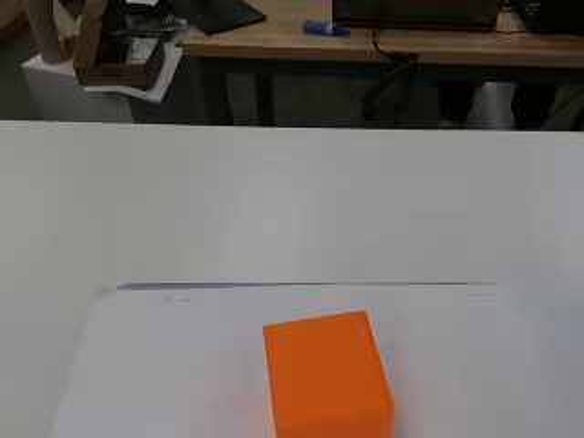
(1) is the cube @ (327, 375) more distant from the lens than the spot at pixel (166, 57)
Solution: No
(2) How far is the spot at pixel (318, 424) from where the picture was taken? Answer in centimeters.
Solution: 22.5
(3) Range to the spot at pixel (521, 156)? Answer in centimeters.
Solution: 69.3
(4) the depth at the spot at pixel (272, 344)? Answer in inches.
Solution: 9.9
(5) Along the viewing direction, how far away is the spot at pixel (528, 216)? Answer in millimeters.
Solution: 616
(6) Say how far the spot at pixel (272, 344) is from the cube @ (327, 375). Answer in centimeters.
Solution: 2.9
